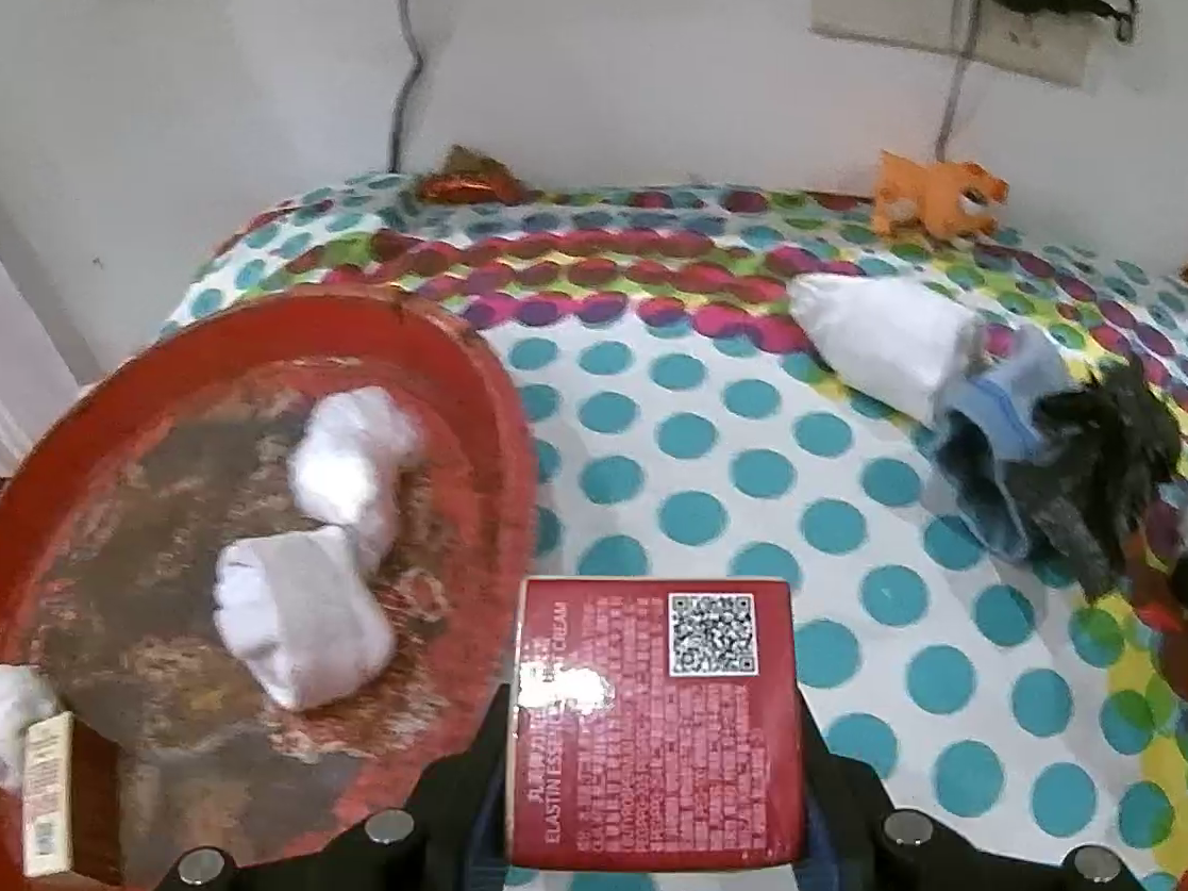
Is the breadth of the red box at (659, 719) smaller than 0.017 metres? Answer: no
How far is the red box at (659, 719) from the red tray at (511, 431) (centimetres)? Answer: I'd say 14 centimetres.
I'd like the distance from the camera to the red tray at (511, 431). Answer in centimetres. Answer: Looks like 21 centimetres.
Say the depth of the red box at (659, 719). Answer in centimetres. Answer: Depth: 9 centimetres.
